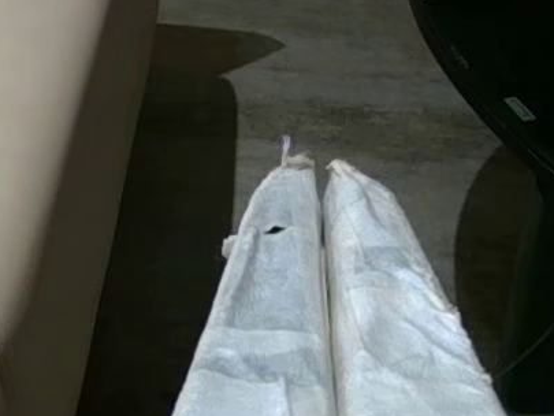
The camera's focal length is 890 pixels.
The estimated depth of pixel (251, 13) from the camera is 60 inches.
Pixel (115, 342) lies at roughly 38 inches from the camera.
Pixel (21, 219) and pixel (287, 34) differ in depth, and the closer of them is pixel (21, 219).
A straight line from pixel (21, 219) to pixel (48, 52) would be 6 inches long.
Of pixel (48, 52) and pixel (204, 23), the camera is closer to pixel (48, 52).
